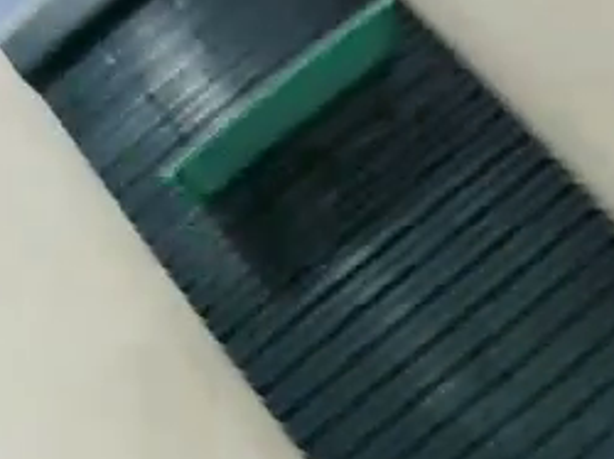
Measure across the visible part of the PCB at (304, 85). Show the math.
Physical size ≈ 12.3 cm
Edge pixels: (177, 185), (396, 14)
Size in the image = √((396 − 177)² + (185 − 14)²) = 278 px
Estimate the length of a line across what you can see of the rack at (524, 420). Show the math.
Physical size ≈ 17.1 cm
Edge pixels: (283, 428), (573, 182)
Size in the image = √((573 − 283)² + (428 − 182)²) = 380 px
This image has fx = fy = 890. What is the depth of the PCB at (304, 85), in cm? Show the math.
Depth = focal length × physical size ÷ size in the image = 890 × 12.3 ÷ 278 = 39.4 cm
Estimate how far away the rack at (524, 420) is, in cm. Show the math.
Depth = focal length × physical size ÷ size in the image = 890 × 17.1 ÷ 380 = 40.1 cm
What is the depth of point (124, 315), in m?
0.433
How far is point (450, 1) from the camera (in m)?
0.436
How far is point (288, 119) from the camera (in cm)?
40.0
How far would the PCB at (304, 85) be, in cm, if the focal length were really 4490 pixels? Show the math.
Depth = focal length × physical size ÷ size in the image = 4490 × 12.3 ÷ 278 = 198.7 cm
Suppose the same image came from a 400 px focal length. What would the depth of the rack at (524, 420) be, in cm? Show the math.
Depth = focal length × physical size ÷ size in the image = 400 × 17.1 ÷ 380 = 18.0 cm
